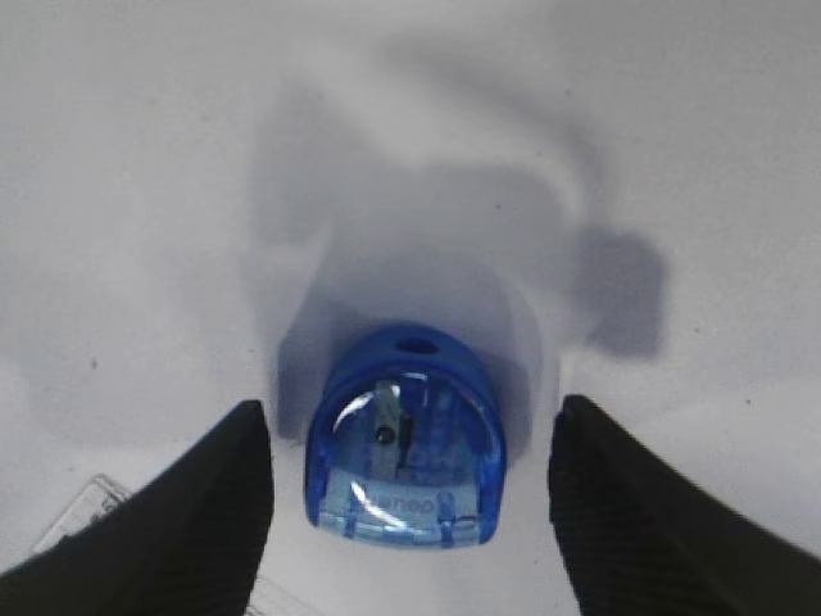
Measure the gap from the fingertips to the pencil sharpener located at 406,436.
About 0.3 inches straight-line.

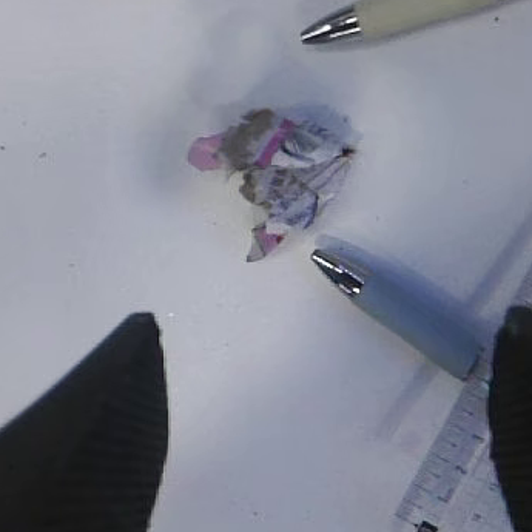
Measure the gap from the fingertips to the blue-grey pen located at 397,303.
About 3.8 inches straight-line.

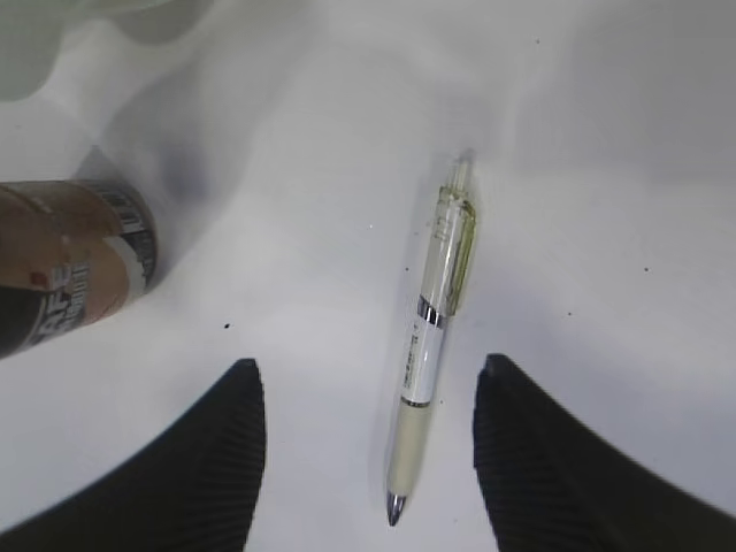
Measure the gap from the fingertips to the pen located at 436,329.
About 3.9 inches straight-line.

